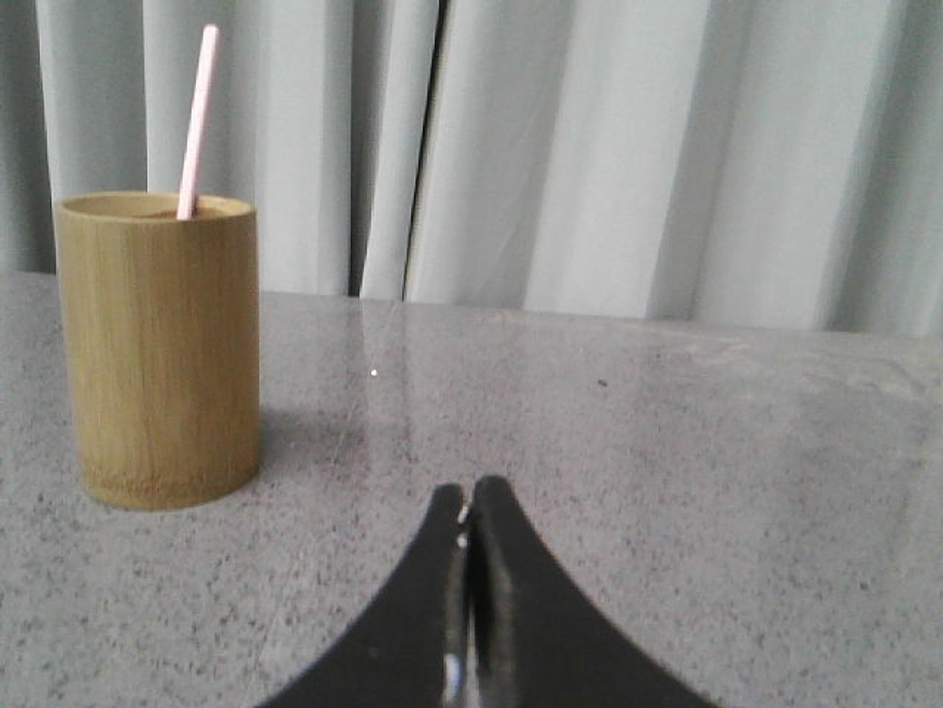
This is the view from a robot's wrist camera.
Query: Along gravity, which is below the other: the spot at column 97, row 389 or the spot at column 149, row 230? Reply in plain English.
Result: It's the spot at column 97, row 389.
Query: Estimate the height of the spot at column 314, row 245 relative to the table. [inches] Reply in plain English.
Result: It's 1.9 in up.
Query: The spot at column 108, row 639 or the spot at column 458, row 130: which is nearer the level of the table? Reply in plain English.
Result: The spot at column 108, row 639 is lower.
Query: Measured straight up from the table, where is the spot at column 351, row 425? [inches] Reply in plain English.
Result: Its height is 0.0 in.
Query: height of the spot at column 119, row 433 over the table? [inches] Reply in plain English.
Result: It's 1.5 in up.
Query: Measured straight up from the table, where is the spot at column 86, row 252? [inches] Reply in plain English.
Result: Its height is 4.5 in.
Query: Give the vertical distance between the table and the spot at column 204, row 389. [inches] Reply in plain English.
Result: It's 2.2 in up.
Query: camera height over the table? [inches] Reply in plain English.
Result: It's 7.0 in up.
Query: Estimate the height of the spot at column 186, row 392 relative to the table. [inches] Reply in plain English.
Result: Its height is 2.2 in.
